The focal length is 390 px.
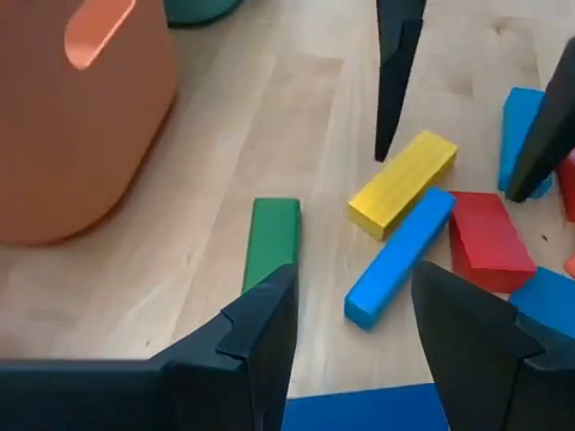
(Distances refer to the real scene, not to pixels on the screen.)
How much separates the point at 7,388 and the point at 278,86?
0.255 metres

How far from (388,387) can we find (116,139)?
17.4cm

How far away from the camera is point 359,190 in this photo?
8.61 inches

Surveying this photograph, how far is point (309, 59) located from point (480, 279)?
19.7cm

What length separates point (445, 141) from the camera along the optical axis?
0.708 ft

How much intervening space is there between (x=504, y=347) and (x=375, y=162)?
178 mm

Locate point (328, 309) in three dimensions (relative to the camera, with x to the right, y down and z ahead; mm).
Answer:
(20, 45, 184)

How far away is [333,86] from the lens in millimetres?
266

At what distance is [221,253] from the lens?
20.4cm

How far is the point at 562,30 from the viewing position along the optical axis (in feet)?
0.936

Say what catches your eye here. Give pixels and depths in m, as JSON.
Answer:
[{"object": "light blue bar", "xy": [403, 253], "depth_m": 0.171}, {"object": "green bar", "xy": [273, 240], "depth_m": 0.190}]

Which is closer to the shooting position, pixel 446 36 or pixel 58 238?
pixel 58 238

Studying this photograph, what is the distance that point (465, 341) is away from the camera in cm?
7.3

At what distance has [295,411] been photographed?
14.9 cm

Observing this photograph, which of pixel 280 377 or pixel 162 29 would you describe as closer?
pixel 280 377

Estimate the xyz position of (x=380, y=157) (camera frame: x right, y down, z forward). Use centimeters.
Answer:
(3.6, -2.3, 15.0)

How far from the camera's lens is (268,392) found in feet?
0.233

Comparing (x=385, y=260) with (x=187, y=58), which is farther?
(x=187, y=58)
